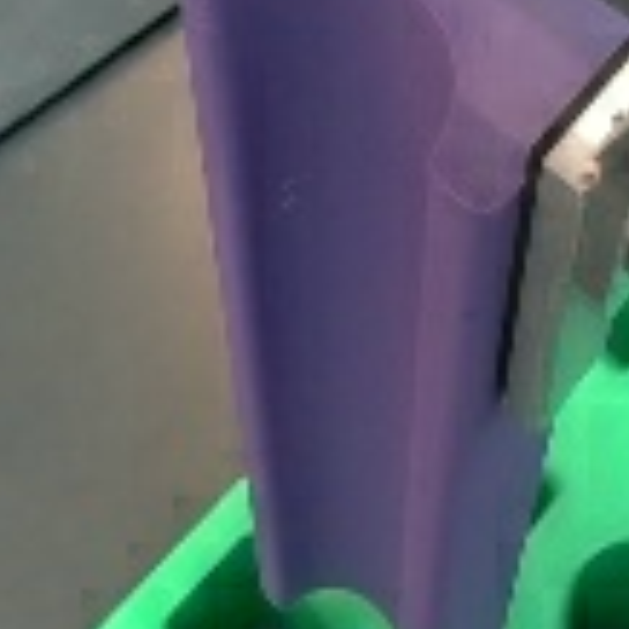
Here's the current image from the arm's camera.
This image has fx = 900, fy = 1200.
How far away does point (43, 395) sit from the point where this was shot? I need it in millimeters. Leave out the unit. 367
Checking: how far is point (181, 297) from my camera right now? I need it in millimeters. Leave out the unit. 389
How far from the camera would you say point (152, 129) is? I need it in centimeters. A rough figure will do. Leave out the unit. 44
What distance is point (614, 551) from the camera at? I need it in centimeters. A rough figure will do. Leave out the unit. 27
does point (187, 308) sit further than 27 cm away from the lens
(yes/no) Yes.
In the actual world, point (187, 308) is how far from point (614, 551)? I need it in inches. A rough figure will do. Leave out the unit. 8
